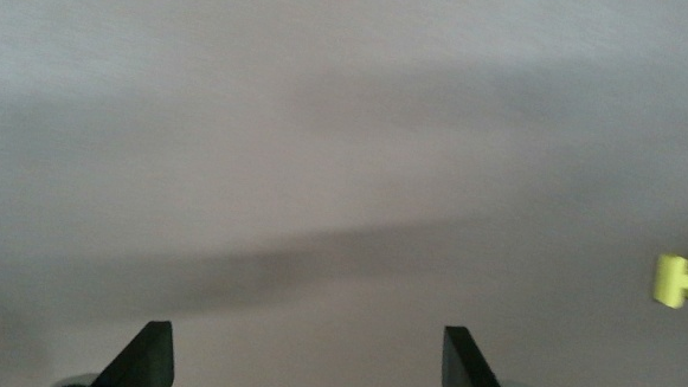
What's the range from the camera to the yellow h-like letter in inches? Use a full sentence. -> Relative to the camera, the yellow h-like letter sits at a depth of 10.4 inches.
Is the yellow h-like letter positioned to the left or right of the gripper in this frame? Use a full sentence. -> From the hand's current position, the yellow h-like letter is to the right.
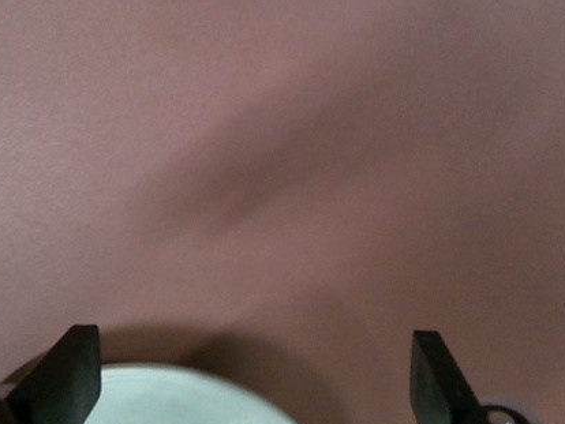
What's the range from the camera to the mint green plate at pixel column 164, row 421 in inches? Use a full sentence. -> Relative to the camera, the mint green plate sits at a depth of 9.6 inches.
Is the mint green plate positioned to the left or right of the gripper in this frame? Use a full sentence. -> From the hand's current position, the mint green plate is to the left.
